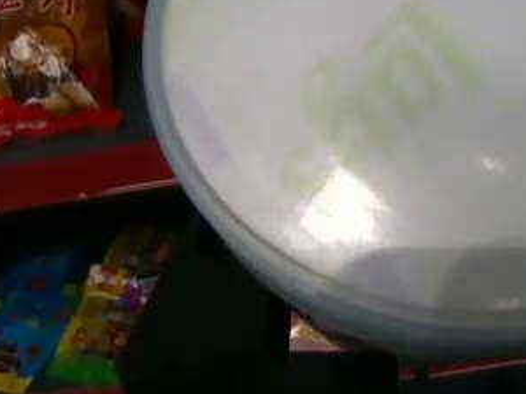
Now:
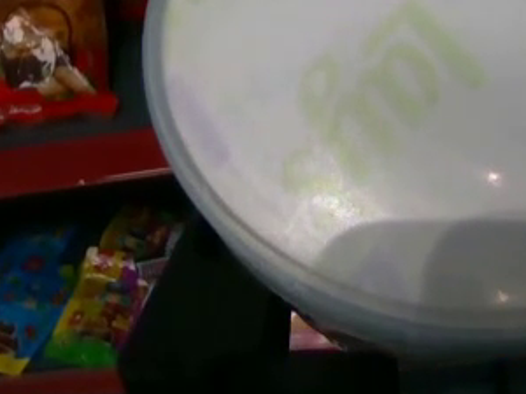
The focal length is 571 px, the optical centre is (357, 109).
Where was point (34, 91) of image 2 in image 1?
[40, 107]
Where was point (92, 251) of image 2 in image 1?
[94, 268]
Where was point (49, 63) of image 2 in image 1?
[55, 79]
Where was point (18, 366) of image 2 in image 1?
[21, 385]
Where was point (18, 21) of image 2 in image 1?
[25, 39]
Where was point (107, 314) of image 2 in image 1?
[110, 332]
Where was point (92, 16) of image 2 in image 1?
[96, 34]
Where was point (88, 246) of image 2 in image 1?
[91, 263]
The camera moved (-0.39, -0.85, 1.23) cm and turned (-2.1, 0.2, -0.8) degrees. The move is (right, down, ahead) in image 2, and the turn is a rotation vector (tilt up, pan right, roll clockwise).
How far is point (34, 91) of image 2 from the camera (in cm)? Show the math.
Same point in image 1: (40, 107)
Lens distortion: small
Corrected for the turn = (40, 107) rotated by (2.1, -0.2, 0.8) degrees = (37, 82)
Disparity in y = 82 - 91 = -9 px, too small to triangulate
Depth by eye ~ 47.2 cm
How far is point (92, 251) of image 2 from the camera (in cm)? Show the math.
Same point in image 1: (94, 268)
Lens distortion: small
Corrected for the turn = (94, 268) rotated by (2.1, -0.2, 0.8) degrees = (92, 242)
Disparity in y = 242 - 251 = -9 px, too small to triangulate
Depth by eye ~ 86.6 cm
